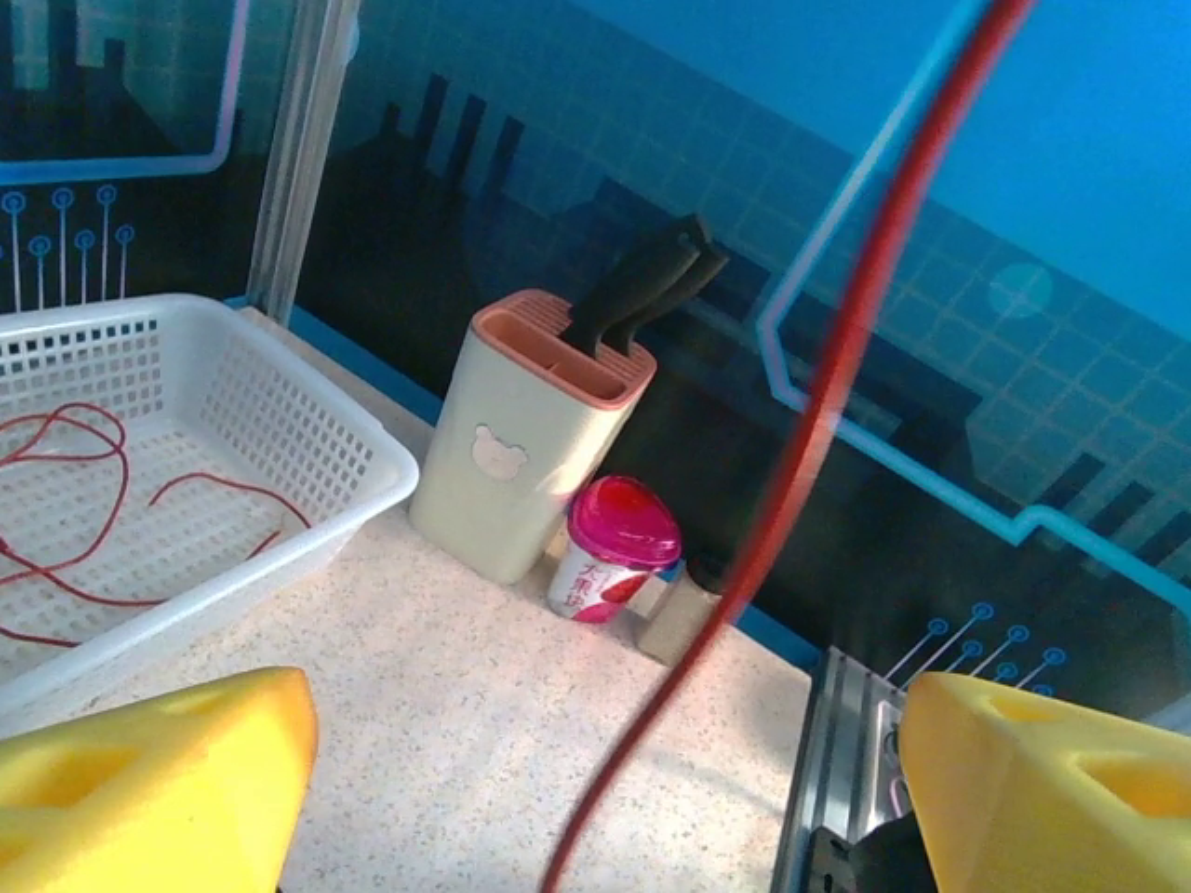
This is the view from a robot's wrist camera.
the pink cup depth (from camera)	56 cm
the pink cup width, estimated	13 cm
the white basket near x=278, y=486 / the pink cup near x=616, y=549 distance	28 cm
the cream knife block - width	13 cm
